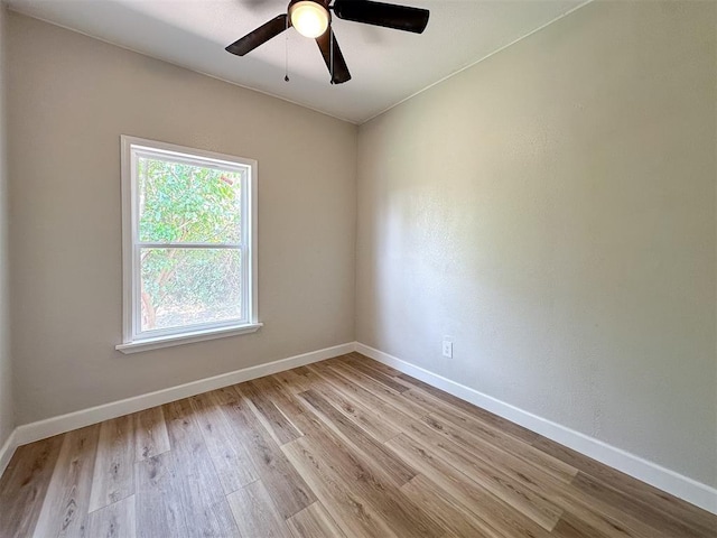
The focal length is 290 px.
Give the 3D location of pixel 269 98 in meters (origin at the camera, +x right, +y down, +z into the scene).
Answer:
(-0.80, -1.54, 2.62)

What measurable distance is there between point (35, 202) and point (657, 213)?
135 inches

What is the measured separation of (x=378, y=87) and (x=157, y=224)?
2104 mm

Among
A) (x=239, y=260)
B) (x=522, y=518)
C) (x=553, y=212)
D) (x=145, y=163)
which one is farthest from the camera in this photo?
(x=239, y=260)

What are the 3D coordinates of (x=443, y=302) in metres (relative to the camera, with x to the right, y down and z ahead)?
(0.71, 0.28, 2.44)

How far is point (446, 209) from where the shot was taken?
2.38 meters

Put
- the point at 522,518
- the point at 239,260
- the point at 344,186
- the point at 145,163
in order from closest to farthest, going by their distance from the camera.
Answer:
1. the point at 522,518
2. the point at 145,163
3. the point at 239,260
4. the point at 344,186

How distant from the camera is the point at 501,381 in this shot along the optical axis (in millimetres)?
2066

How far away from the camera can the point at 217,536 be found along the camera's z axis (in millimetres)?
1188

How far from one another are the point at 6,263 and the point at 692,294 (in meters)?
3.56

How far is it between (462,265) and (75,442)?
2803 mm

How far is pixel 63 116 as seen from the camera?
71.4 inches

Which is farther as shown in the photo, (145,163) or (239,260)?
(239,260)

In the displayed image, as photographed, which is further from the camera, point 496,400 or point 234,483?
point 496,400

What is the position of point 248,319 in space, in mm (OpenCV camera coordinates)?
(-995, 460, 2619)

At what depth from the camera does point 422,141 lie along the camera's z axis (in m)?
2.55

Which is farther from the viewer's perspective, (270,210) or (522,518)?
(270,210)

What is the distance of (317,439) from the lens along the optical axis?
1.80 meters

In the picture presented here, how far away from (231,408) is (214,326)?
2.24 ft

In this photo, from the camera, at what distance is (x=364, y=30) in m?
1.84

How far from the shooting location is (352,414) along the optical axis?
2092 millimetres

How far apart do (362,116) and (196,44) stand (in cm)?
156

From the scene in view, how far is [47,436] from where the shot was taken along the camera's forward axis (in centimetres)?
180
